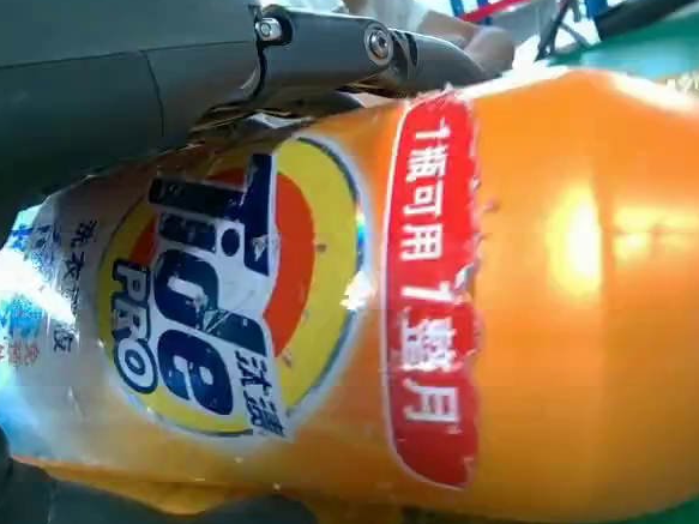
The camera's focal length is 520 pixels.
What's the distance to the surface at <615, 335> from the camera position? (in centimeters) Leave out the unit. 6.8
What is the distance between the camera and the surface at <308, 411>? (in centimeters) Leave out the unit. 8.9
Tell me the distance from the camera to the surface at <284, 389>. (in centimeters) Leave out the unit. 9.0
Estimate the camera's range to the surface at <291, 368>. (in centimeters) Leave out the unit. 8.9
